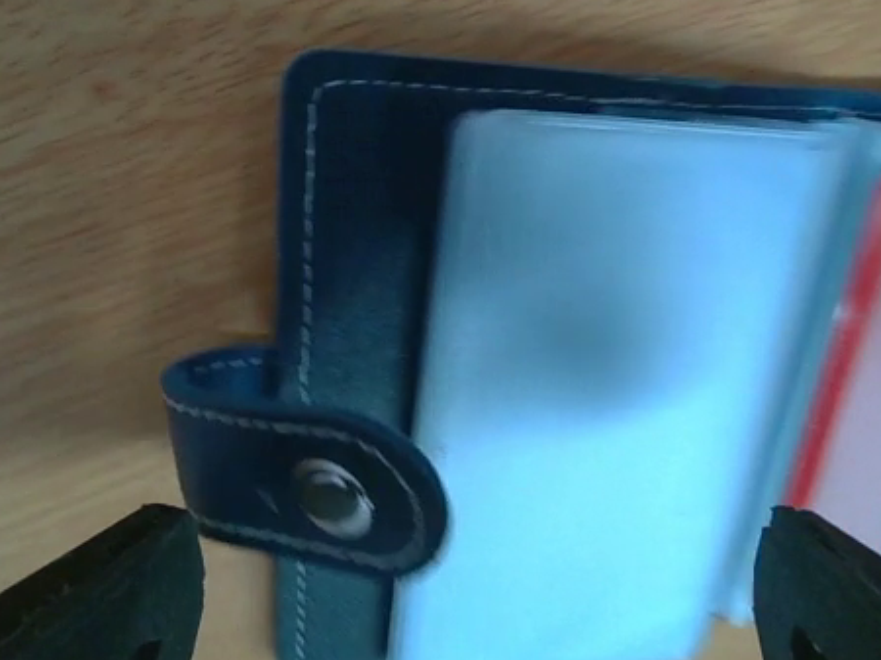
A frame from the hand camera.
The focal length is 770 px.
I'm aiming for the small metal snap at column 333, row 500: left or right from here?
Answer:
Left
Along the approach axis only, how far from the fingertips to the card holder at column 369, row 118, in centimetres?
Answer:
Approximately 2 cm
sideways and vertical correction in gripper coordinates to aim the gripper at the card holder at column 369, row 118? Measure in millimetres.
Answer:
Left: 14 mm and up: 49 mm
